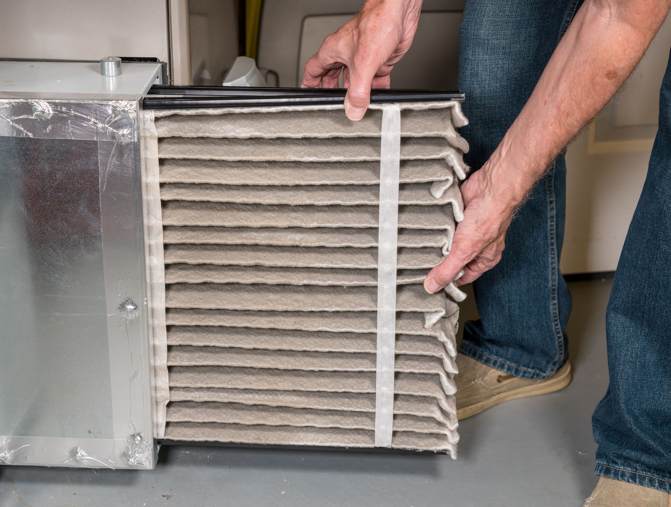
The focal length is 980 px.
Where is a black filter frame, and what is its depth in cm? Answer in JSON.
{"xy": [276, 95], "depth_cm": 112.5}
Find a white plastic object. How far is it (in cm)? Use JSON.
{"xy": [244, 74], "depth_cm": 146.6}
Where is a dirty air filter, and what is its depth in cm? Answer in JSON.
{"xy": [305, 272], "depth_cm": 118.5}
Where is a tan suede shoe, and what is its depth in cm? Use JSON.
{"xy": [498, 386], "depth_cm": 150.1}
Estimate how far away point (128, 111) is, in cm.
111.1
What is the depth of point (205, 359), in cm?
121.6
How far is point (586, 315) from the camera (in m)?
1.761
